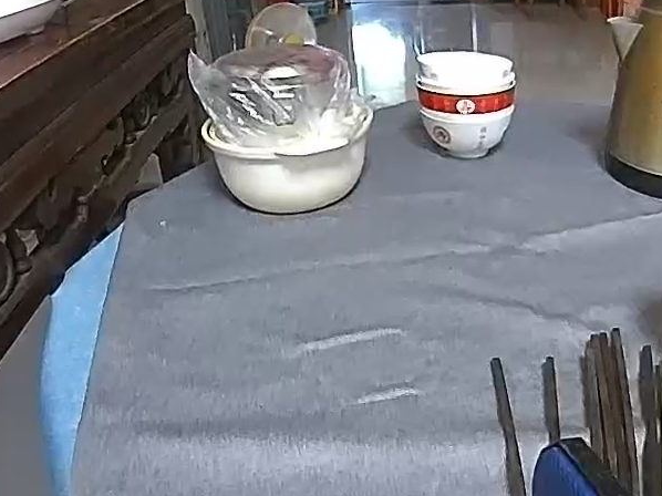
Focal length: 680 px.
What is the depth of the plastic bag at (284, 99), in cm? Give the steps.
Physical span ~ 15.3 cm
Edge pixels: (205, 108), (356, 91)
Span in pixels = sqrt((356 - 205)**2 + (108 - 91)**2) = 152 px
Depth = focal length * physical span / span in pixels = 680 * 15.3 / 152 = 68.4 cm
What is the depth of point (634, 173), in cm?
64.0
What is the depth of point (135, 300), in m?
0.60
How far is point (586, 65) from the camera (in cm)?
300.0
